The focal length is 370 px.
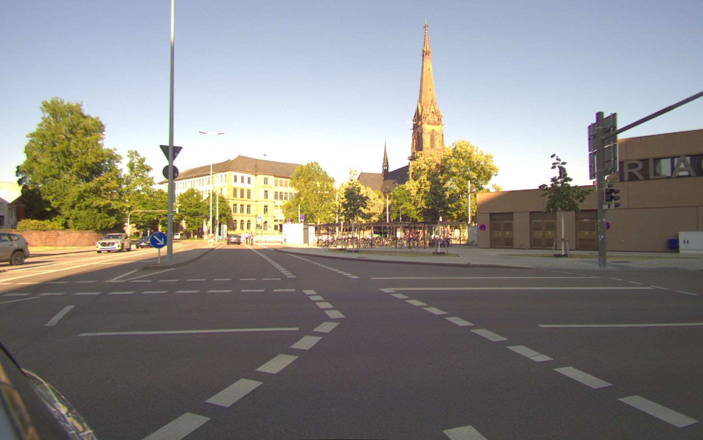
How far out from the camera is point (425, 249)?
36545 mm

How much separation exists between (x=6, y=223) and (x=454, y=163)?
9702 cm

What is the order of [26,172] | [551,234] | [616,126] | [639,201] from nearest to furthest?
[616,126]
[639,201]
[551,234]
[26,172]

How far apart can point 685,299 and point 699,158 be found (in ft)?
71.8

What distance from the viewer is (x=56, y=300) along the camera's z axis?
747 cm

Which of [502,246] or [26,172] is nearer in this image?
[502,246]

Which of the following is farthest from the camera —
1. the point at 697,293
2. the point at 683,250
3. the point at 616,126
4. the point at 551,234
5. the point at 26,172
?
the point at 26,172

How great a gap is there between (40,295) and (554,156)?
2320cm

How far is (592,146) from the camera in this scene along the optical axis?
16.1m

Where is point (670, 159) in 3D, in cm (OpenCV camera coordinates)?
(2096, -373, 2356)

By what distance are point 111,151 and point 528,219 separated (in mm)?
60825

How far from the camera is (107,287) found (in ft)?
29.7

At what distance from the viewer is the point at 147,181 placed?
6264 centimetres

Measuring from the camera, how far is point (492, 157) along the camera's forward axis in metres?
75.7

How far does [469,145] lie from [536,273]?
68646mm

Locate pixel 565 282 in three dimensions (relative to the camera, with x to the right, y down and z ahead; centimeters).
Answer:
(599, 168, 995)

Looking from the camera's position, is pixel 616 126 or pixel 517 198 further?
pixel 517 198

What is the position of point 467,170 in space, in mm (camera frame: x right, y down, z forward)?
(25553, -9900, 76819)

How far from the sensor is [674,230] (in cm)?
2308

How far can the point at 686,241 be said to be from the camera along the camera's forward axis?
22330 mm

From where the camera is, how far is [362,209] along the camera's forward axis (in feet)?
89.9

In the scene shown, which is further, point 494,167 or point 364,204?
point 494,167

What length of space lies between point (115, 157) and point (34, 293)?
209 ft
